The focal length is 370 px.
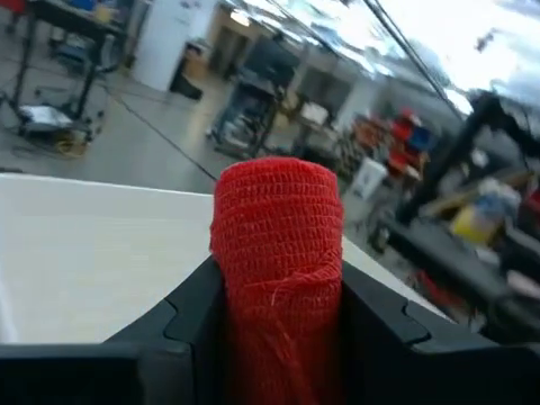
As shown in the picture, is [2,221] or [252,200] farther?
[2,221]

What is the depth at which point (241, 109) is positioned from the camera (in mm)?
3386

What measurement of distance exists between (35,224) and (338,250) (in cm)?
25.3

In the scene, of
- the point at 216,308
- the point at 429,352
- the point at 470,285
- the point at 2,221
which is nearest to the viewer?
the point at 429,352

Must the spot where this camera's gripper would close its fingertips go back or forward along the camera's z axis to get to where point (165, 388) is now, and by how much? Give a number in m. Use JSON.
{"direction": "back", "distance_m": 0.065}

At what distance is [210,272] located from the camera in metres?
0.089

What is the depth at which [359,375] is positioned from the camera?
0.079m

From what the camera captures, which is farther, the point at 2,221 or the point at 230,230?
the point at 2,221

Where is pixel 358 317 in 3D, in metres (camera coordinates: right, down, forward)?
(0.018, 0.024, 0.078)

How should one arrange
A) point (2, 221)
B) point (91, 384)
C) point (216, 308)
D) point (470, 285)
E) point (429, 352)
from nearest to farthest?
point (91, 384) < point (429, 352) < point (216, 308) < point (2, 221) < point (470, 285)

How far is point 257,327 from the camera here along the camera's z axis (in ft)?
0.274

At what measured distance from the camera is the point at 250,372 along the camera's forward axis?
0.280 feet

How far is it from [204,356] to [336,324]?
34 mm

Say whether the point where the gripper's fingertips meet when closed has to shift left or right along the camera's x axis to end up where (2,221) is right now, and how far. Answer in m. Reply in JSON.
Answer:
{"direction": "left", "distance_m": 0.188}

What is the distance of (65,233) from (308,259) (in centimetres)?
25.2

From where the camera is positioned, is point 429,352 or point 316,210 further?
point 316,210

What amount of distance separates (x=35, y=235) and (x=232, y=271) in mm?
234

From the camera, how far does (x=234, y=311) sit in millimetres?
86

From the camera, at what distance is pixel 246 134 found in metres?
3.425

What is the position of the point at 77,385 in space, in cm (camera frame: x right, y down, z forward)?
(-1.9, 1.8, 3.4)

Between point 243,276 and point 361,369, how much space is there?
32 mm

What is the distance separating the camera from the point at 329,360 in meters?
0.086

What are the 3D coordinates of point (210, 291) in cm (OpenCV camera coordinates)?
(-1.3, 1.9, 7.8)

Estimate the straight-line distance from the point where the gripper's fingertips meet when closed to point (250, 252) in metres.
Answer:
0.024

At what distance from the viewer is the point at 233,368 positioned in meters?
0.087

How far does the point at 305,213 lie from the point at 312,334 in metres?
0.029

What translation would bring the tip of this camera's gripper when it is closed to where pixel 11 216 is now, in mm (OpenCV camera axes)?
(-187, -10, 136)
